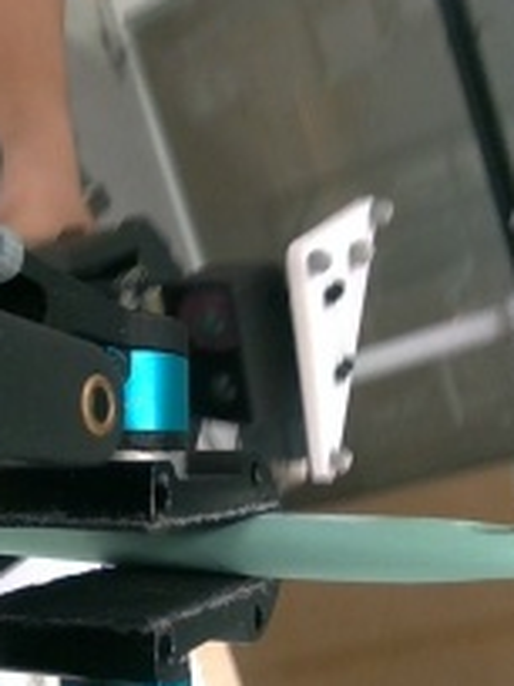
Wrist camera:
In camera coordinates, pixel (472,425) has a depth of 2.35 metres.
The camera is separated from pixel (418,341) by 2.11 metres.
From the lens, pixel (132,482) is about 0.08 metres away.
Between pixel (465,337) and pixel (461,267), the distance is 0.40 metres.
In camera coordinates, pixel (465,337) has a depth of 2.09 metres.
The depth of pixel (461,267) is 2.41 metres.
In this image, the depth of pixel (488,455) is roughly 2.32 metres.
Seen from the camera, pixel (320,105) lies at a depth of 2.58 metres.
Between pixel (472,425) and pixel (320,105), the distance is 1.17 metres.
